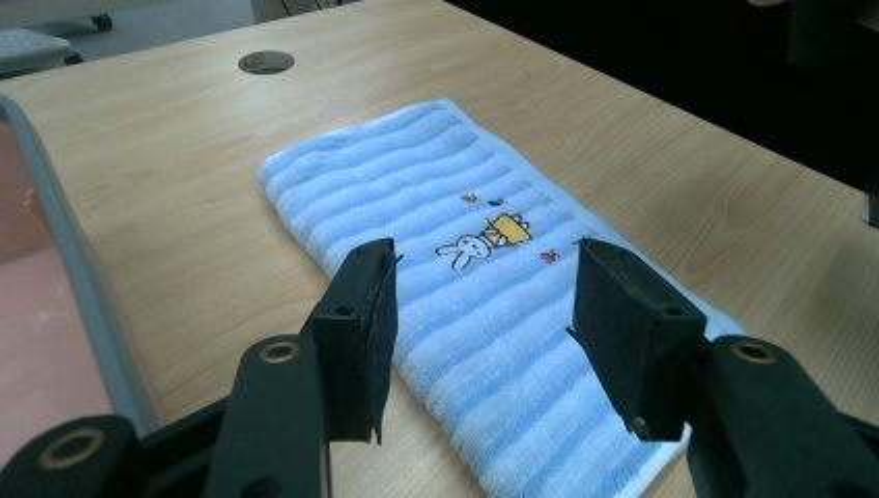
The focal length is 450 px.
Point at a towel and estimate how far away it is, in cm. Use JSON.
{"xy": [488, 301], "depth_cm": 22.0}
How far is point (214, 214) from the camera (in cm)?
27.1
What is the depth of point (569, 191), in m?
0.31
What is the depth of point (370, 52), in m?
0.43
